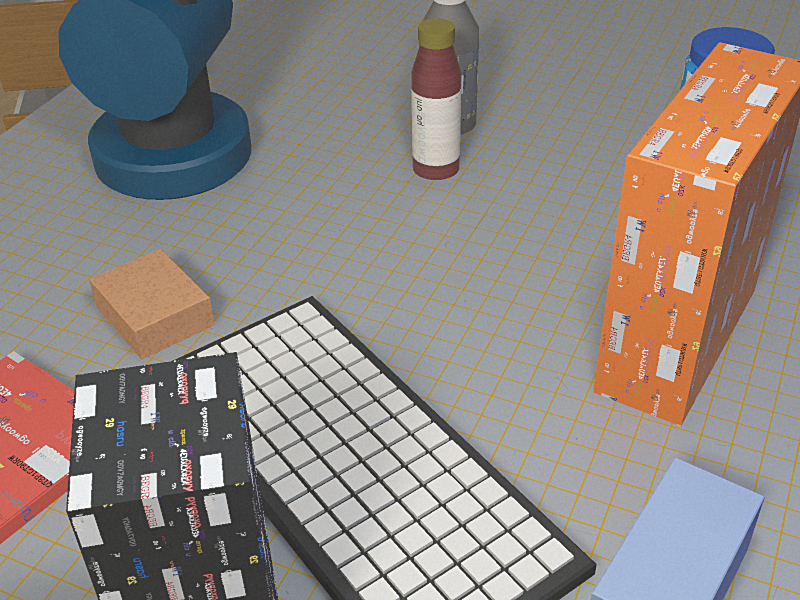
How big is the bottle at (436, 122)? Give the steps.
Real size ~ 14.0 cm
Edges: (436, 18), (436, 179)
Size in pixels = 179 - 18 = 161 px
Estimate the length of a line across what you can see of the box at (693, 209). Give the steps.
Real size ~ 24.9 cm
Edges: (641, 410), (737, 46)
Size in pixels = sqrt((737 - 641)**2 + (410 - 46)**2) = 376 px
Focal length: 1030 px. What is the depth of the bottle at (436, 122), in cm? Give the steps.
Depth = focal length * real size / size in pixels = 1030 * 14.0 / 161 = 89.6 cm
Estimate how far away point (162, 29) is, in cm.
79.7
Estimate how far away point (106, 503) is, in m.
0.394
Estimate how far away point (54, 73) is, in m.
1.618
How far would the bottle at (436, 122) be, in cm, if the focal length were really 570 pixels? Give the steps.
Depth = focal length * real size / size in pixels = 570 * 14.0 / 161 = 49.6 cm
